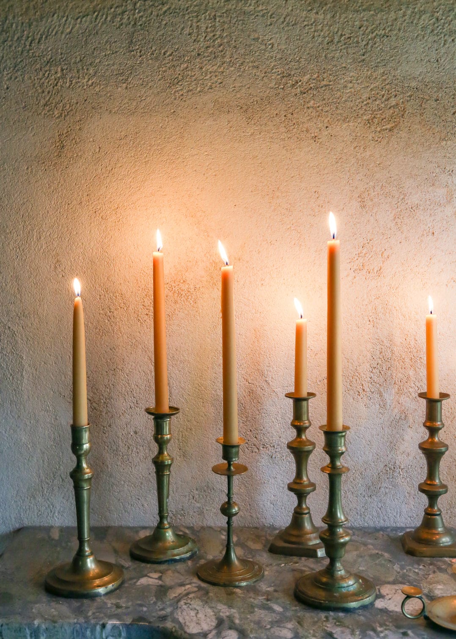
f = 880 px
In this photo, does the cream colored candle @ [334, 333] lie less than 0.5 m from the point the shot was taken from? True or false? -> false
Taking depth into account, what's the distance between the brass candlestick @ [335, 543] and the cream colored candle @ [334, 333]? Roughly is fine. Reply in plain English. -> I'd say 0.3 m.
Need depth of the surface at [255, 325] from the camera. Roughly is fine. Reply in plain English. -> Depth: 1.4 m.
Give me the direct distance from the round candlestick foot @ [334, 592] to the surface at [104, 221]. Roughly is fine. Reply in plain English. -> approx 0.6 m
